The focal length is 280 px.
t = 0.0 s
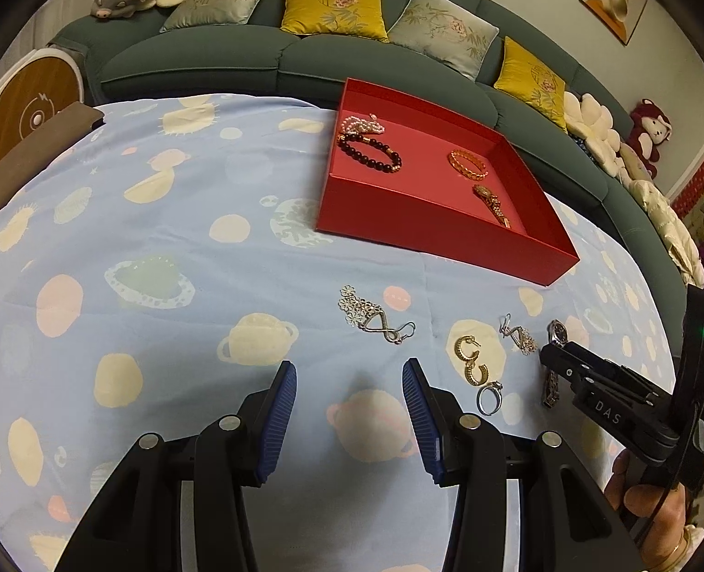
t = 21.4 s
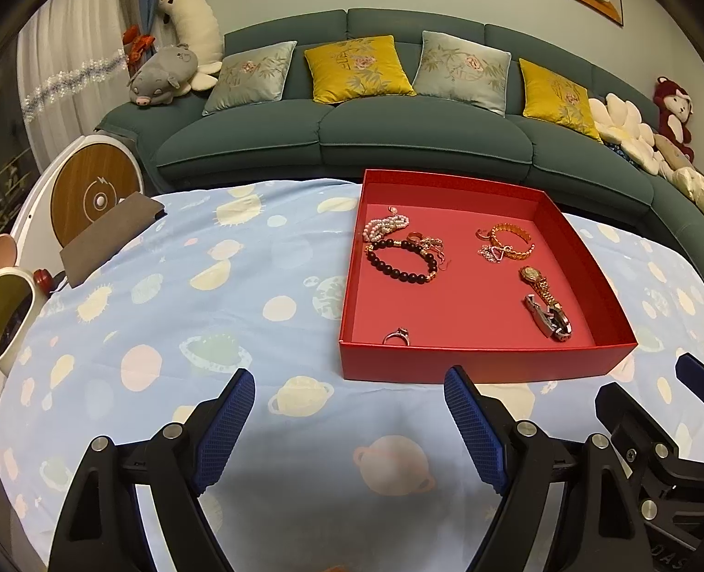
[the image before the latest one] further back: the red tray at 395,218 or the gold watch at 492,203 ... The gold watch.
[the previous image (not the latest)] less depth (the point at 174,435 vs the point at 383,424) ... The point at 174,435.
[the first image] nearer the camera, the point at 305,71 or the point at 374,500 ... The point at 374,500.
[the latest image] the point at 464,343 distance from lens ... 20.9cm.
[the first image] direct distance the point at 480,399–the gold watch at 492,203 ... 21.9cm.
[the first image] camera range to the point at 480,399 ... 16.3cm.
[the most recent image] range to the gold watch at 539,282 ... 24.0cm.
